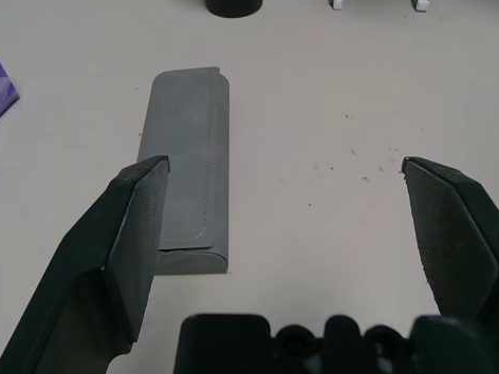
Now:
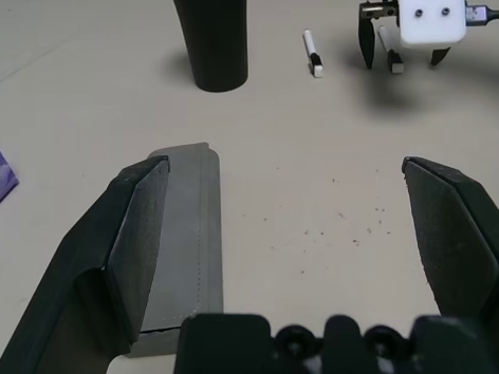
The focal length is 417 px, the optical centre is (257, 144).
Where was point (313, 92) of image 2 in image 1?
[330, 24]
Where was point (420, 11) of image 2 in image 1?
moved
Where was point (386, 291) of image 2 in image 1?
[393, 229]
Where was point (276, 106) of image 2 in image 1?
[291, 36]
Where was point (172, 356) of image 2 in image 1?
[175, 277]
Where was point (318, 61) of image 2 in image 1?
out of view
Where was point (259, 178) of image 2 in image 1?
[270, 108]
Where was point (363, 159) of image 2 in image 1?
[378, 97]
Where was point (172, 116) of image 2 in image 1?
[181, 39]
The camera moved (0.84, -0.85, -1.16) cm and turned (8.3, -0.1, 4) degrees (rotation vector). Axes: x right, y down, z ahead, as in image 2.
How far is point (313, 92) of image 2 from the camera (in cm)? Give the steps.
Same point in image 1: (330, 24)
Lens distortion: small
Corrected for the turn = (330, 24) rotated by (-8.3, 0.1, -4) degrees = (322, 83)
Parallax in x = 322 - 313 = 9 px, too small to triangulate
Estimated depth ~ 43.0 cm
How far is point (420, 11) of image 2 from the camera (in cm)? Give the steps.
Same point in image 1: it moved, so can't triangulate
Estimated depth ~ 31.1 cm
